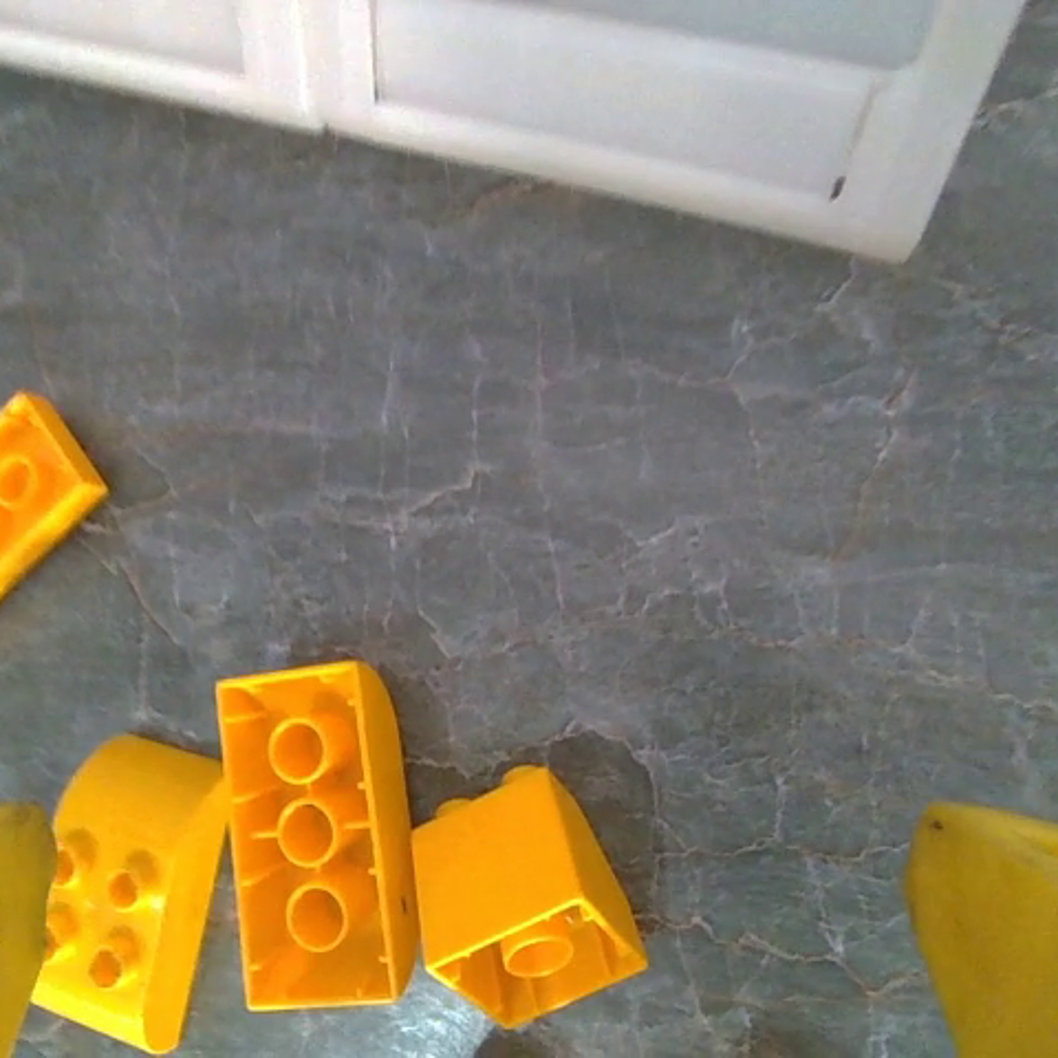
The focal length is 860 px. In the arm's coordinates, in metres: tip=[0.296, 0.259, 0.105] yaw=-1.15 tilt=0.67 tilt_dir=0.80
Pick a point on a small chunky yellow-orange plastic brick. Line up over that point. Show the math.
Small chunky yellow-orange plastic brick: pixel (525, 913)
Spot straight below the gripper: (601, 757)
Gap right in the picture ≈ -0.009 m
Gap up in the picture ≈ -0.023 m
Picture right, in the arm's axes = (cos(yaw), sin(yaw)) = (cos(-1.15), sin(-1.15)) = (0.408, -0.913)
Picture up, in the arm's axes = (-sin(yaw), cos(yaw)) = (0.913, 0.408)
Move = gap right × picture right + gap up × picture up = -0.009 × (0.408, -0.913) + (-0.023) × (0.913, 0.408) = (-0.025, -0.001) m
Target = tip + move = (0.296, 0.259) + (-0.025, -0.001) = (0.271, 0.258) m
Length of the move = √((-0.025)² + (-0.001)²) = 0.025 m
Lined up to begin with (within 0.02 m)? 0.025 ≥ 0.02, so no
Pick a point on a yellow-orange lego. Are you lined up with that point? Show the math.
Yellow-orange lego: pixel (20, 483)
Spot straight below the gripper: (601, 757)
Gap right in the picture ≈ -0.138 m
Gap up in the picture ≈ 0.063 m
Picture right, in the arm's axes = (cos(yaw), sin(yaw)) = (cos(-1.15), sin(-1.15)) = (0.408, -0.913)
Picture up, in the arm's axes = (-sin(yaw), cos(yaw)) = (0.913, 0.408)
Move = gap right × picture right + gap up × picture up = -0.138 × (0.408, -0.913) + 0.063 × (0.913, 0.408) = (0.001, 0.152) m
Target = tip + move = (0.296, 0.259) + (0.001, 0.152) = (0.297, 0.411) m
Length of the move = √(0.001² + 0.152²) = 0.152 m
Lined up (within 0.02 m)? 0.152 ≥ 0.02, so no
